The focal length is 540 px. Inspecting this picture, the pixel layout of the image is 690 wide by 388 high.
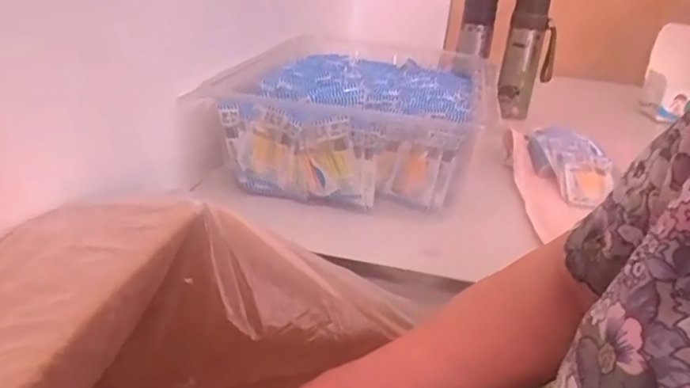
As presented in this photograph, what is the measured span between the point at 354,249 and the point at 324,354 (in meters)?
0.42

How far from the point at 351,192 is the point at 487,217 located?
12.90 inches

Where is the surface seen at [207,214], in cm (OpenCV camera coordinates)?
(-10.4, 1.5, 41.1)

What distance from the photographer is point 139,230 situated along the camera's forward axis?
1.214 ft

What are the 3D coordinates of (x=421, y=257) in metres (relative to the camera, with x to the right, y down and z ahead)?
(0.123, 0.103, 0.877)

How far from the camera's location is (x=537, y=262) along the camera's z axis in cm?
36.0

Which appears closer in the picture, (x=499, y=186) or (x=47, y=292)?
(x=47, y=292)

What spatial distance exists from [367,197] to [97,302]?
1.287ft

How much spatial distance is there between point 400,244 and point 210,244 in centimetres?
47.6

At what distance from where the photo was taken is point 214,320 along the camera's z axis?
1.421 feet

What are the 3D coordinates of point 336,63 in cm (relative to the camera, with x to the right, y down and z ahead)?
(-1.4, -22.1, 92.1)

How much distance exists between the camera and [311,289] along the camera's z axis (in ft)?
1.39

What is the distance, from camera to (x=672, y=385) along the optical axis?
0.664ft

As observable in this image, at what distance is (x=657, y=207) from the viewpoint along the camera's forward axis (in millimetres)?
273

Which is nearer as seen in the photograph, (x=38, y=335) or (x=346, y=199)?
(x=38, y=335)

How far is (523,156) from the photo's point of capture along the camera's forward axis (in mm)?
786

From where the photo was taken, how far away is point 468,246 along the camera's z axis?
0.89 metres

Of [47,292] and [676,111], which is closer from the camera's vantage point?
[47,292]

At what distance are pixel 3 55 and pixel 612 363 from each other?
0.55 m

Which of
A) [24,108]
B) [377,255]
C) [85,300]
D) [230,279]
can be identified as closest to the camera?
[85,300]

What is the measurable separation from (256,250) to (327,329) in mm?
81

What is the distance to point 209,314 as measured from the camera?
43.4cm

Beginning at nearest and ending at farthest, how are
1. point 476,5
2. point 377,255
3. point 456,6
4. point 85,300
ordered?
point 85,300 → point 377,255 → point 476,5 → point 456,6
